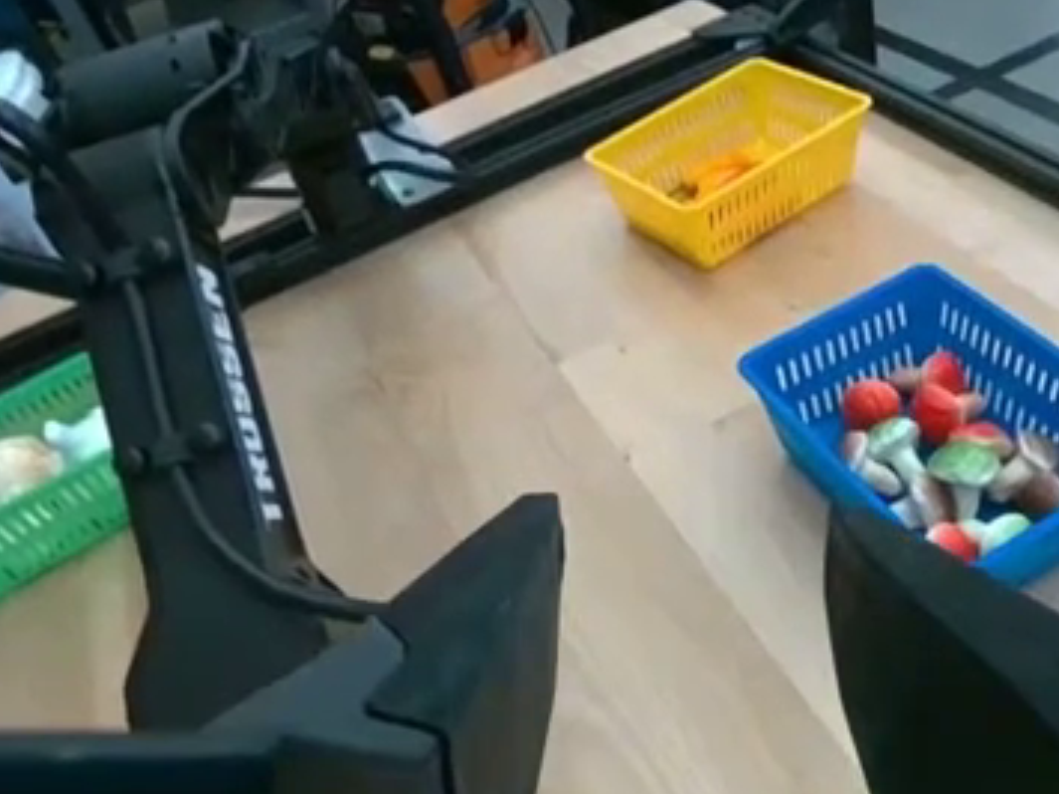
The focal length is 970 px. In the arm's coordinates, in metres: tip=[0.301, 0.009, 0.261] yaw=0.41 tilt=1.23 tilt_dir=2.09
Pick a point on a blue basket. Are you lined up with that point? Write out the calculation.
Blue basket: at (920, 314)
Going straight down, the gripper lands: below the picture
Error right in the picture ~ 0.075 m
Error up in the picture ~ 0.306 m
Picture right, in the arm's axes = (cos(yaw), sin(yaw)) = (cos(0.41), sin(0.41)) = (0.917, 0.399)
Picture up, in the arm's axes = (-sin(yaw), cos(yaw)) = (-0.399, 0.917)
Move = error right * picture right + error up * picture up = 0.075 * (0.917, 0.399) + 0.306 * (-0.399, 0.917) = (-0.053, 0.311) m
New position = tip + move = (0.301, 0.009) + (-0.053, 0.311) = (0.248, 0.320) m
Distance to move = sqrt((-0.053)**2 + 0.311**2) = 0.315 m
Lined up (within 0.02 m)? 0.315 >= 0.02, so no
